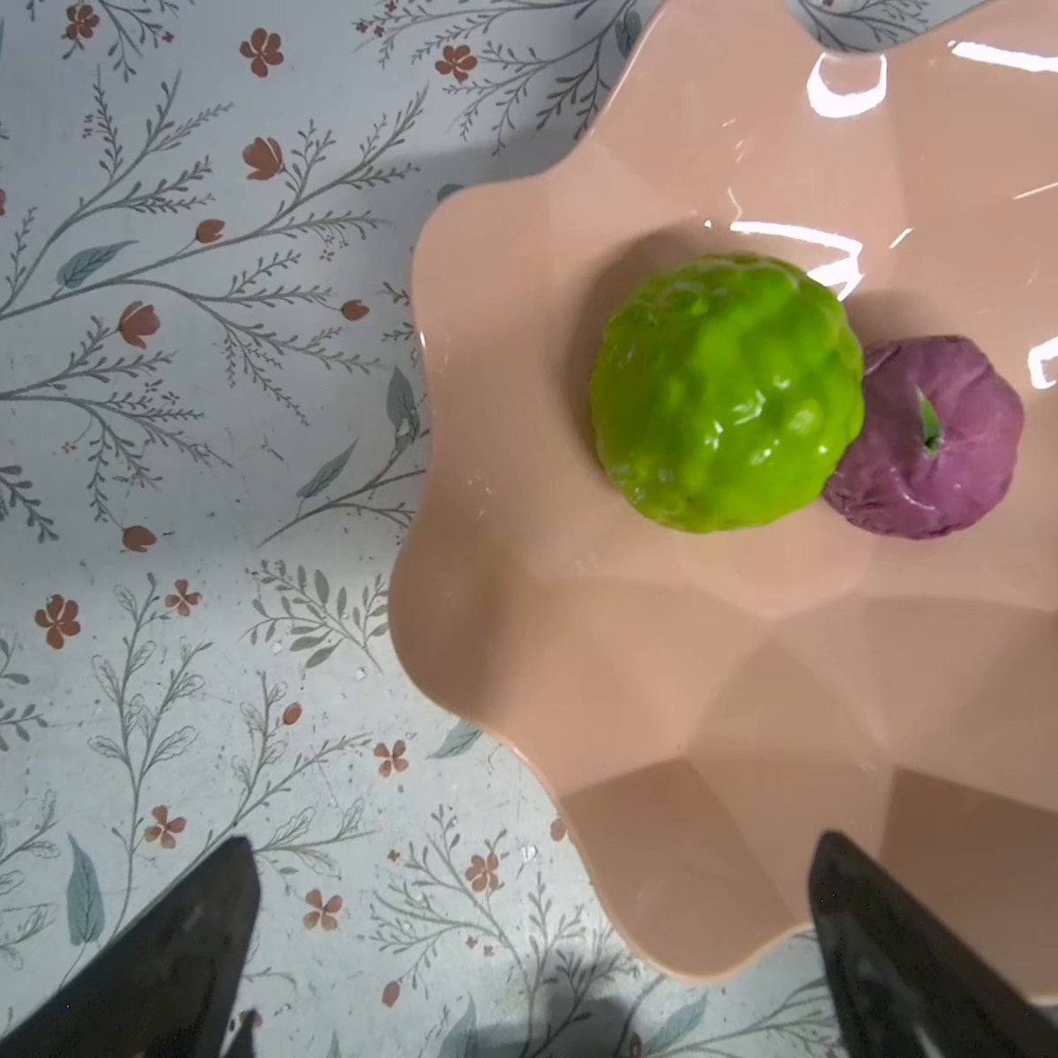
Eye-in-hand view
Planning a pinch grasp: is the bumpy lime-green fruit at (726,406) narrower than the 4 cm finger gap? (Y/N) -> N
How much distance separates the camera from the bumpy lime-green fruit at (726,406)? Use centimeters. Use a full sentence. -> The z-distance from the camera to the bumpy lime-green fruit at (726,406) is 14.6 cm.
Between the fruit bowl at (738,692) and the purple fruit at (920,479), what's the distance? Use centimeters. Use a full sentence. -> A string stretched from the fruit bowl at (738,692) to the purple fruit at (920,479) would measure 8.2 cm.
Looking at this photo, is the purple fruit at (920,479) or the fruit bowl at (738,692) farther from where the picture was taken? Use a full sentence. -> Depth comparison of the purple fruit at (920,479) and the fruit bowl at (738,692): the farther is the fruit bowl.
